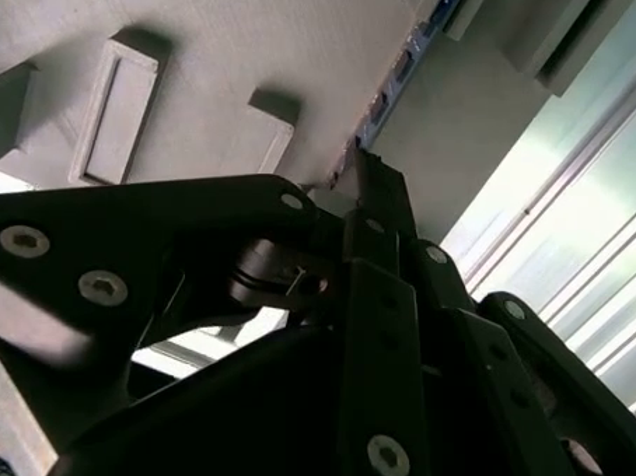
| farther object (the ribbed metal table seen at (625, 203) | the spot at (600, 28)) | ribbed metal table seen at (625, 203) |
| depth to the grey tray seen at (206, 7) (centimeters) | 17.3 |
| the spot at (38, 340) camera depth (centimeters) | 7.0 |
| the spot at (413, 174) z-depth (centimeters) | 20.2 |
| far object the spot at (367, 31) vs the spot at (563, 303) | spot at (563, 303) |
| the grey tray seen at (206, 7) distance from the ribbed metal table seen at (625, 203) (centimeters) | 17.0 |
